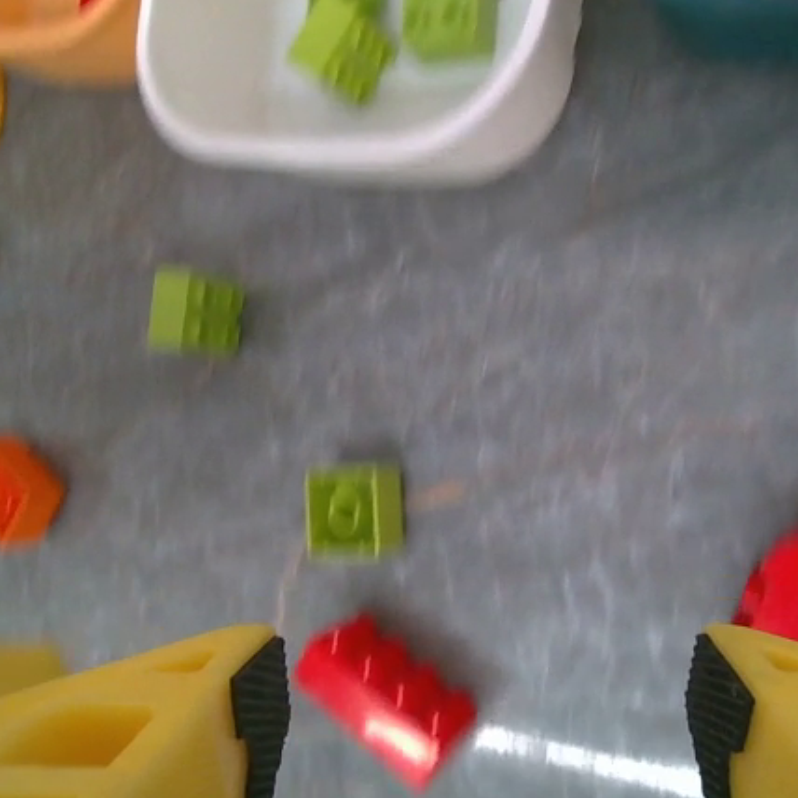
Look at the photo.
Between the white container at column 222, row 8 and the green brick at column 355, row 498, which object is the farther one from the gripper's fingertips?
The white container.
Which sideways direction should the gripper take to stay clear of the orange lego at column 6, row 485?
Right.
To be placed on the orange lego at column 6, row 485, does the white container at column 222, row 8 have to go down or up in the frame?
Down.
